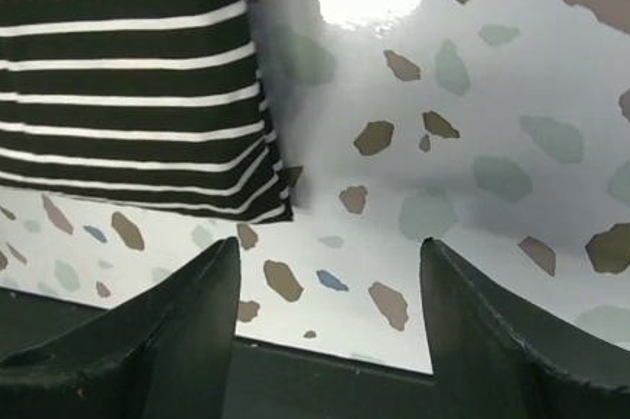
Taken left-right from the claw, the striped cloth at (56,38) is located 7.6 cm to the left.
